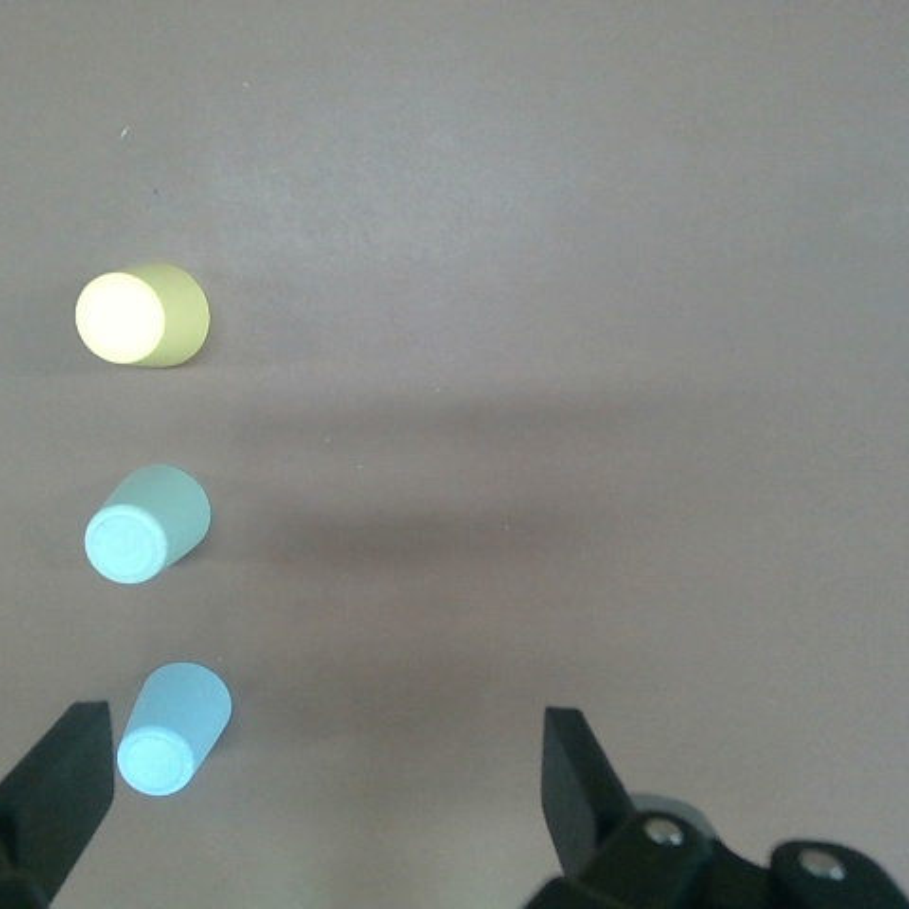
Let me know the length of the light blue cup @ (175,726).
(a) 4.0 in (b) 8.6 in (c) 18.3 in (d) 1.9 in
(a)
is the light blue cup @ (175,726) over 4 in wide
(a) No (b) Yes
(a)
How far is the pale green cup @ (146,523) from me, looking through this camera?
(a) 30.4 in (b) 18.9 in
(b)
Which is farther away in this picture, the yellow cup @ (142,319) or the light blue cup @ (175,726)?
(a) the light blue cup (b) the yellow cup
(a)
